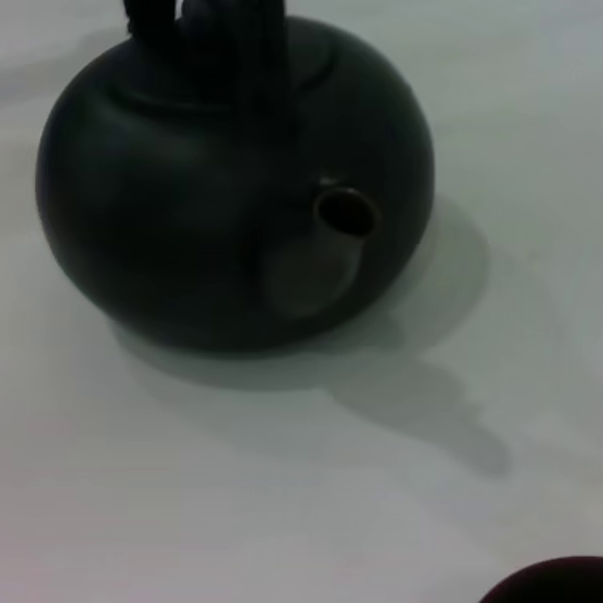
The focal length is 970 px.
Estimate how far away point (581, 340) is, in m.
0.31
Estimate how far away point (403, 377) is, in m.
0.30
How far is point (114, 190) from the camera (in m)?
0.28
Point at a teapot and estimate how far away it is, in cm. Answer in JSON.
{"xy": [190, 233], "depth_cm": 27.2}
